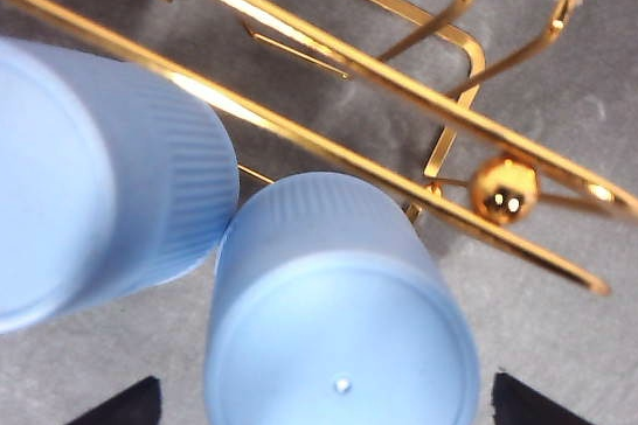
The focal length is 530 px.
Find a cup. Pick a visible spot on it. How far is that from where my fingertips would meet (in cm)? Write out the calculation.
Where the fingertips would meet: at (330, 393), depth ≈ 12.3 cm
Cup: at (341, 364), depth ≈ 10.4 cm
Forward = object depth - fingertip depth = 10.4 - 12.3 = -1.9 cm
Right of the fingertips ≈ 0.2 cm
Down from the fingertips ≈ -1.0 cm
Total distance = √(forward² + right² + down²) = √((-1.9)² + 0.2² + (-1.0)²) = 2.2 cm
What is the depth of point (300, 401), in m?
0.105
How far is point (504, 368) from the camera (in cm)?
25.9
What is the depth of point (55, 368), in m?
0.259
